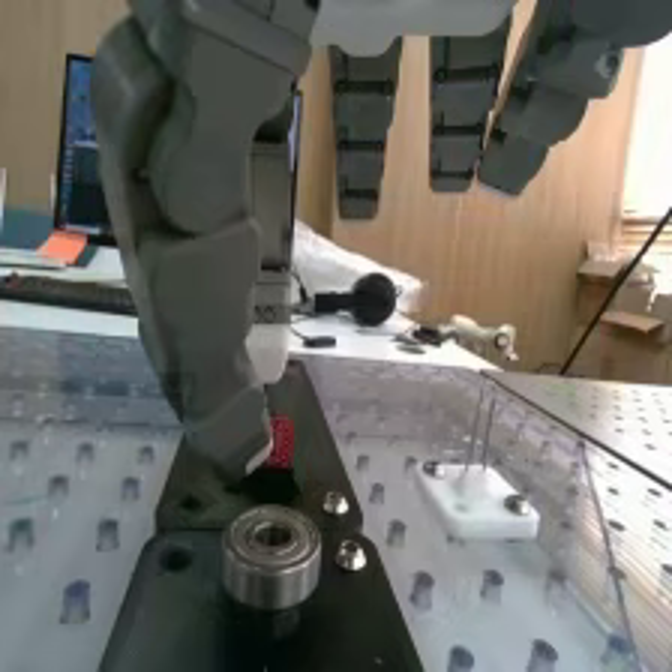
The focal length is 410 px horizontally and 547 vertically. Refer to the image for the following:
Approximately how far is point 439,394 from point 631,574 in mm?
178

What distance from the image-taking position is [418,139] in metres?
2.591

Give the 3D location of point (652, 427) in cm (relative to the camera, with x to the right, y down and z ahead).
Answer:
(24.8, 5.6, 32.4)

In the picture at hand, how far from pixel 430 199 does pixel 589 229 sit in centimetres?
133.4

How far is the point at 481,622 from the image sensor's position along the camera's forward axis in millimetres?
120

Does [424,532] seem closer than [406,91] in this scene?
Yes

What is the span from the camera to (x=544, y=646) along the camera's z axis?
115 millimetres

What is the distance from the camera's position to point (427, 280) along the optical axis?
2.721m

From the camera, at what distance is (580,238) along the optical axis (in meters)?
3.034

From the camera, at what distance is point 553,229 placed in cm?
295.7

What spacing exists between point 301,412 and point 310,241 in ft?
2.821

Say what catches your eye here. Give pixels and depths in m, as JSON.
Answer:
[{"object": "black plate", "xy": [166, 616], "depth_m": 0.094}]

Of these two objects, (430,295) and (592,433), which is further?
(430,295)

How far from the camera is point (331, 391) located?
29.3cm

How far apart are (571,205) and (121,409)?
3373 millimetres

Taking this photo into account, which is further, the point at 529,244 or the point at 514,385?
the point at 529,244

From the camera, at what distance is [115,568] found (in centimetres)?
12.0

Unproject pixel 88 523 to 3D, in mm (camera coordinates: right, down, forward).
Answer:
(-83, 47, 135)
